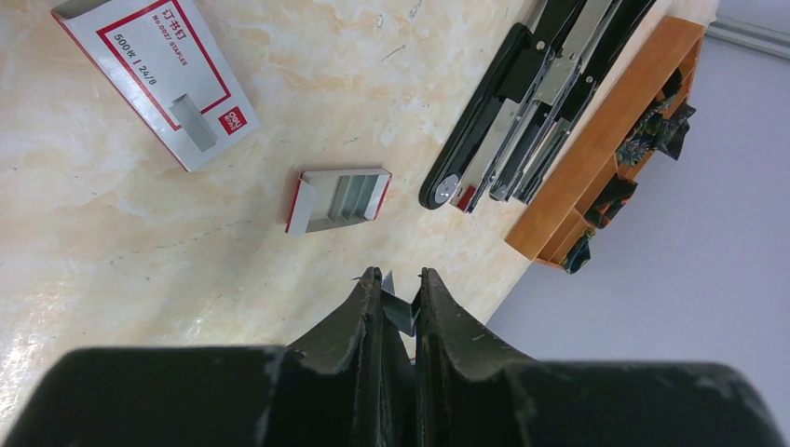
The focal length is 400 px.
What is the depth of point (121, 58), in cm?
13.2
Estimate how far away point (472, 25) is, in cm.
26.2
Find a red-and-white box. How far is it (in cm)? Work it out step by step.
Pixel: (146, 41)
Edge pixels: (123, 95), (205, 24)
Span in pixels = sqrt((205 - 123)^2 + (95 - 24)^2) = 108 px
Real span: about 3.8 cm
Depth = focal length * real span / span in pixels = 400 * 3.8 / 108 = 14.1 cm
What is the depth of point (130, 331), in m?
0.21
